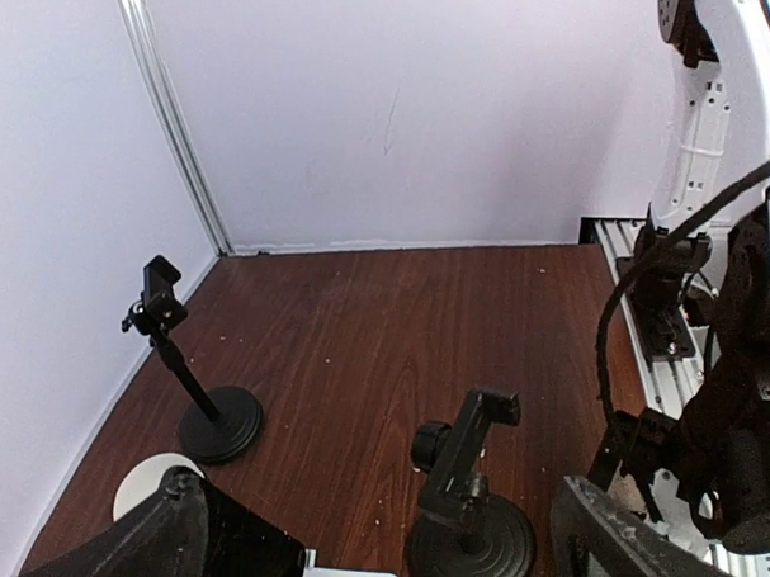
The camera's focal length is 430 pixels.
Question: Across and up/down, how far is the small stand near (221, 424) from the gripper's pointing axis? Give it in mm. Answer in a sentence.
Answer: Move the gripper 186 millimeters to the left and 254 millimeters down.

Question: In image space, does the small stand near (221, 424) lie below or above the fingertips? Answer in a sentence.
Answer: The small stand near (221, 424) appears above the fingertips in the image.

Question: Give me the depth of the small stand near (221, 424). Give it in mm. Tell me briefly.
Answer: Estimated at 465 millimeters.

